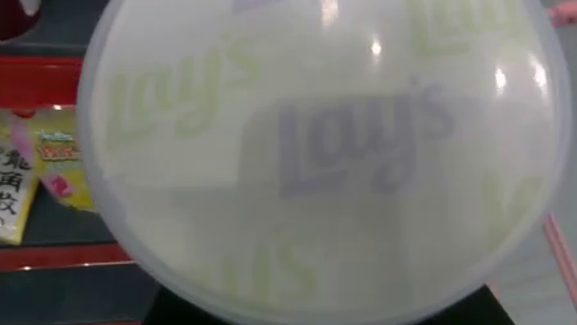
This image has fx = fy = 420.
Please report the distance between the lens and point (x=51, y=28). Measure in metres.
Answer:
It's roughly 0.304 meters from the lens.
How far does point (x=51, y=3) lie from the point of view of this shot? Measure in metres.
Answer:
Its depth is about 0.311 meters.
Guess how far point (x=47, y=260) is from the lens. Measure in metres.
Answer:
Estimated at 0.649 meters.
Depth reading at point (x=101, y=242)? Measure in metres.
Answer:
Around 0.653 meters.
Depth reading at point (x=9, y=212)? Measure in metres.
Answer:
About 0.624 meters from the camera.
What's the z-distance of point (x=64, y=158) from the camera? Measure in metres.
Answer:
Around 0.578 meters.
